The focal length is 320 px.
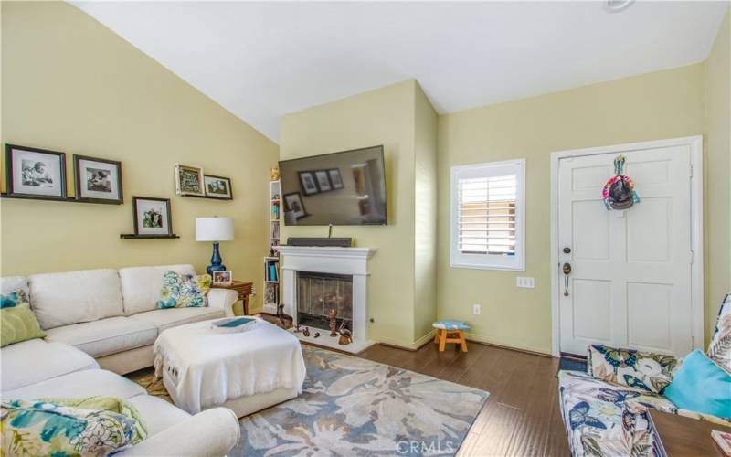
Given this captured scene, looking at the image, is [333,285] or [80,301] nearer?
[80,301]

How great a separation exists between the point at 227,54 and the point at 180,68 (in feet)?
2.65

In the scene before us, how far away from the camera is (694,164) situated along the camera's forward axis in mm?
2705

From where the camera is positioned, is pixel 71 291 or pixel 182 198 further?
pixel 182 198

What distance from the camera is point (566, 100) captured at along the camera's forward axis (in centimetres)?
321

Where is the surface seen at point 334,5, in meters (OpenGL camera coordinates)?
(-0.26, 1.89, -2.71)

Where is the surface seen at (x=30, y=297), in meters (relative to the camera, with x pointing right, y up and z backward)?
(-2.78, -0.57, -2.65)

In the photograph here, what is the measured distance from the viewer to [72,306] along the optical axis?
2.78 m

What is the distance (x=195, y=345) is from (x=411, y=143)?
2.67 meters

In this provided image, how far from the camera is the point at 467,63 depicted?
3074 millimetres

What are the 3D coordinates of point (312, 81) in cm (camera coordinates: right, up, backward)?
(-62, 171, -374)

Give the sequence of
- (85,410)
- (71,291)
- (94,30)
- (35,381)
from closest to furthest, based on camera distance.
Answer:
(85,410)
(35,381)
(71,291)
(94,30)

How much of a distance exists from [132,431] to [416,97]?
11.1ft

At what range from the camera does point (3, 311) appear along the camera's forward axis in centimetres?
231

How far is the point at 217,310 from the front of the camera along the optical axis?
338cm

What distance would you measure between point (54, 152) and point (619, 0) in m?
4.86

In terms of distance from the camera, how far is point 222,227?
13.1ft

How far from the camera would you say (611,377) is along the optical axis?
1844 mm

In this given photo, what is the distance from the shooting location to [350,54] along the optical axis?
127 inches

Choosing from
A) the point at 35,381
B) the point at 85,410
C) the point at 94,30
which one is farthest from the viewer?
the point at 94,30

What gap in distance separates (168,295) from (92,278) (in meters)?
0.65

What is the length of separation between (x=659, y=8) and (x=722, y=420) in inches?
107

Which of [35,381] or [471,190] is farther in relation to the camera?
[471,190]
